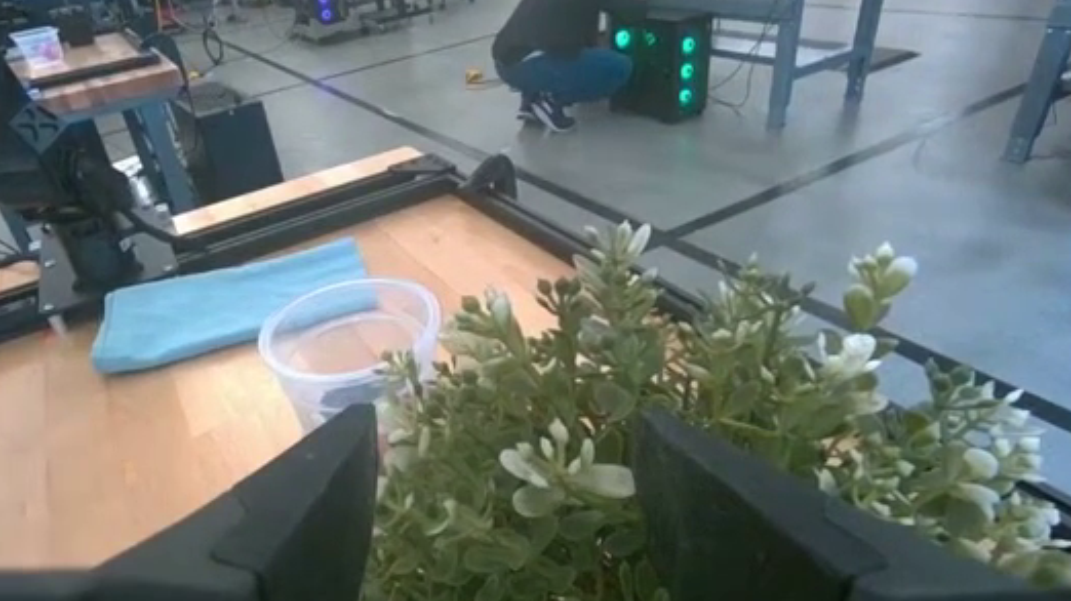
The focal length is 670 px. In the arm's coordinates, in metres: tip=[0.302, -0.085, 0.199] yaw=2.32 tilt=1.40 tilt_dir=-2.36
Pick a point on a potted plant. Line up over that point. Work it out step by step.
Potted plant: pixel (569, 472)
Where the gripper would land: (519, 487)
Gap right in the image ~ 0.008 m
Gap up in the image ~ 0.002 m
Image right, in the arm's axes = (cos(yaw), sin(yaw)) = (cos(2.32), sin(2.32)) = (-0.681, 0.732)
Image up, in the arm's axes = (-sin(yaw), cos(yaw)) = (-0.732, -0.681)
Move = gap right * image right + gap up * image up = 0.008 * (-0.681, 0.732) + 0.002 * (-0.732, -0.681) = (-0.007, 0.004) m
Target = tip + move = (0.302, -0.085) + (-0.007, 0.004) = (0.295, -0.081) m
Length of the move = sqrt((-0.007)**2 + 0.004**2) = 0.008 m
Lined up already (within 0.02 m)? 0.008 < 0.02, so yes
